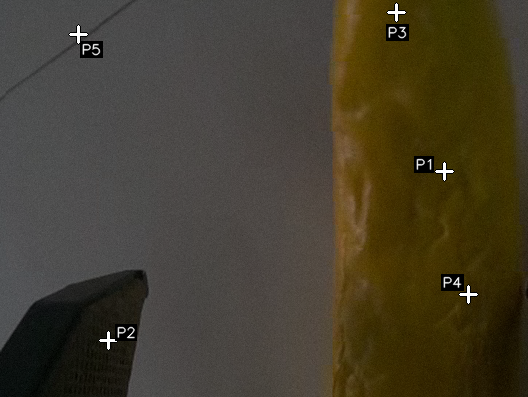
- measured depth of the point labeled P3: 8.9 cm.
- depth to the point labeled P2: 8.4 cm.
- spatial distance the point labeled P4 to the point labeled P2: 5.3 cm.
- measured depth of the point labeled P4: 8.2 cm.
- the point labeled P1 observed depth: 8.5 cm.
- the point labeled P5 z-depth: 19.6 cm.
